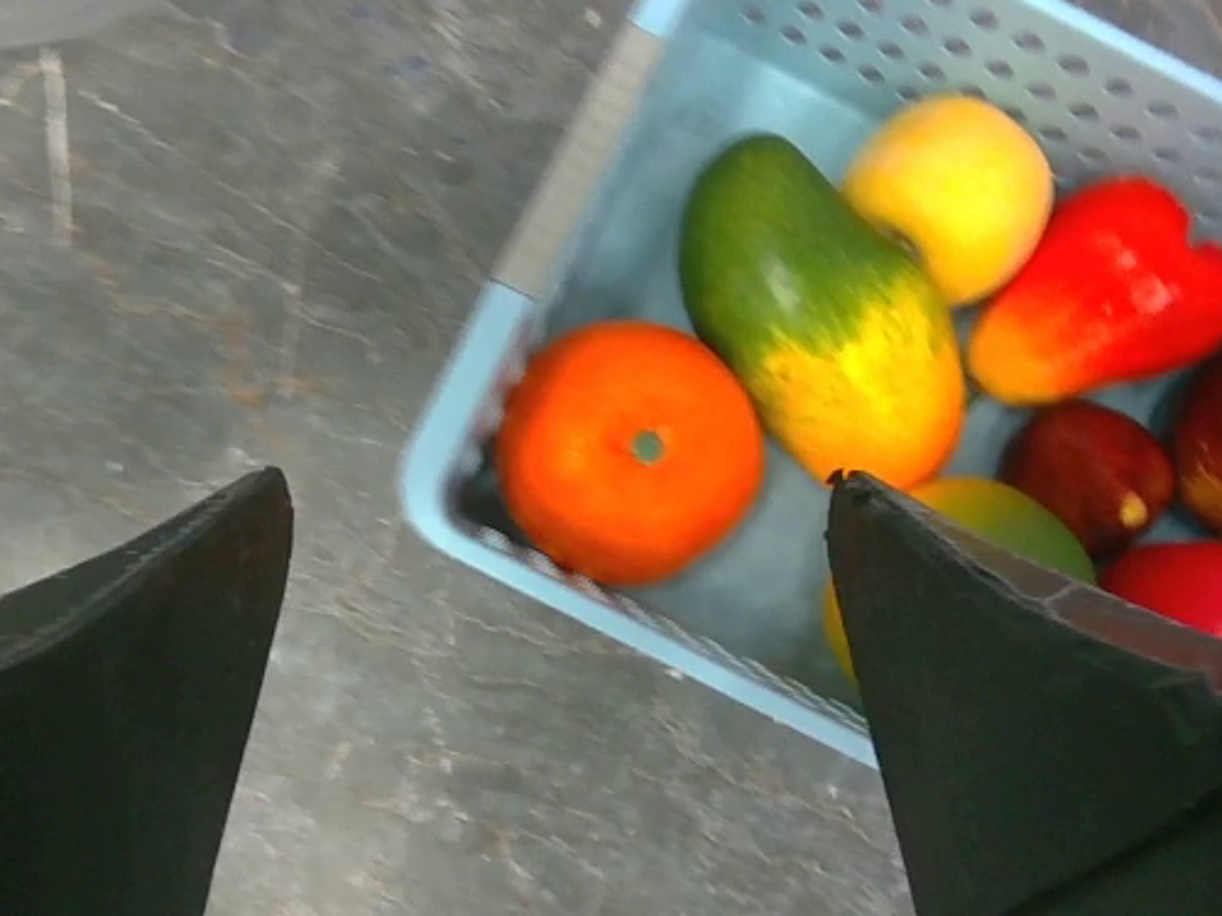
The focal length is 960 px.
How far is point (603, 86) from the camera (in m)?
0.249
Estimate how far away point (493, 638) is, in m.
0.308
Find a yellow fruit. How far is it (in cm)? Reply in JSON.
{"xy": [951, 175], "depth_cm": 28.3}
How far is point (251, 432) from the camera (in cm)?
31.0
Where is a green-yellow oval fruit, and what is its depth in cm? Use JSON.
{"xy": [821, 312], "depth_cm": 27.2}
